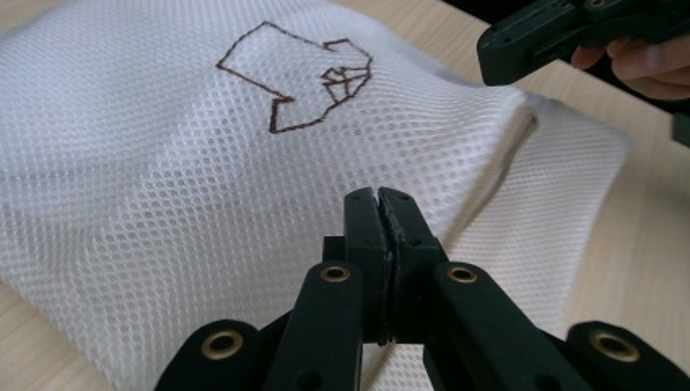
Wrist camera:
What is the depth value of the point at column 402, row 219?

3.4 inches

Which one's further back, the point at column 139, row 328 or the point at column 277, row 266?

the point at column 277, row 266

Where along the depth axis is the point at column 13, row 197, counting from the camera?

6.4 inches

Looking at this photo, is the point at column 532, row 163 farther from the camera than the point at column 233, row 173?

yep

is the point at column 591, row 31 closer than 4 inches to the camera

nope

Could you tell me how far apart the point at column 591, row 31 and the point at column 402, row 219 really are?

5.0 inches

